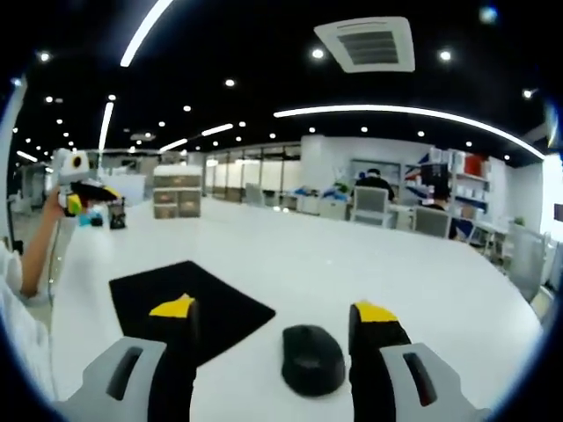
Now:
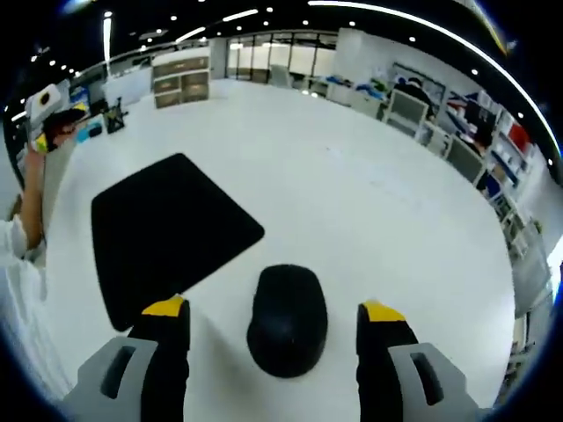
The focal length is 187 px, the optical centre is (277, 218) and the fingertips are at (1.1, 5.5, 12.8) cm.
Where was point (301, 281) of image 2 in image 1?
[318, 331]
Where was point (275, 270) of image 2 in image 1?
[292, 328]
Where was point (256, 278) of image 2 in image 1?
[279, 337]
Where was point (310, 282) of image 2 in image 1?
[325, 333]
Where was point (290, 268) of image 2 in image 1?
[307, 325]
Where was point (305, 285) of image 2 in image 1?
[322, 334]
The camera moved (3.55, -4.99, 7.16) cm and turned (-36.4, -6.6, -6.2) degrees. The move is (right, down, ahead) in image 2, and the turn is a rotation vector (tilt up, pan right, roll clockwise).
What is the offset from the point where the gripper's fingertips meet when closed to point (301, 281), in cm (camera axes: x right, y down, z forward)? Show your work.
Same point in image 1: (318, 331)
Lens distortion: too large to triangulate
Estimated depth: about 14.1 cm
Right of the camera: about 1.9 cm
Down from the camera: about 5.0 cm
From the fingertips = (right, down, depth) - fingertips = (1.9, 5.0, 14.1) - (1.1, 5.5, 12.8) = (0.8, -0.5, 1.3) cm
Is that point where the fingertips would close? maybe
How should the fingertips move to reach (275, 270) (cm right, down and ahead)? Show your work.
Same point in image 1: (292, 328)
Lens distortion: too large to triangulate
Estimated depth: about 15.3 cm
Right of the camera = (x - centre x) * depth / focal length = (275 - 277) * 15.3 / 187 = -0.2 cm
Down from the camera = (y - centre y) * depth / focal length = (270 - 218) * 15.3 / 187 = 4.3 cm
From the fingertips = (right, down, depth) - fingertips = (-0.2, 4.3, 15.3) - (1.1, 5.5, 12.8) = (-1.3, -1.2, 2.5) cm
Is that point where the fingertips would close? no
